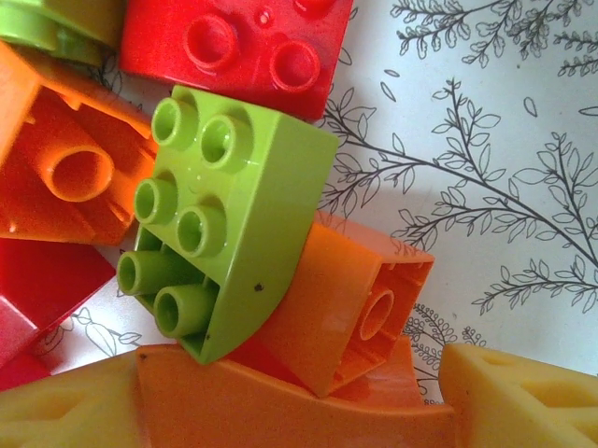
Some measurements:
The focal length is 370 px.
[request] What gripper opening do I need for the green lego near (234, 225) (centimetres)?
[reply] 3.5
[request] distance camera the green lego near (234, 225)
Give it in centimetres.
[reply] 6.2
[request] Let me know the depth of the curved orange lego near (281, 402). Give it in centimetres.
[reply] 7.2
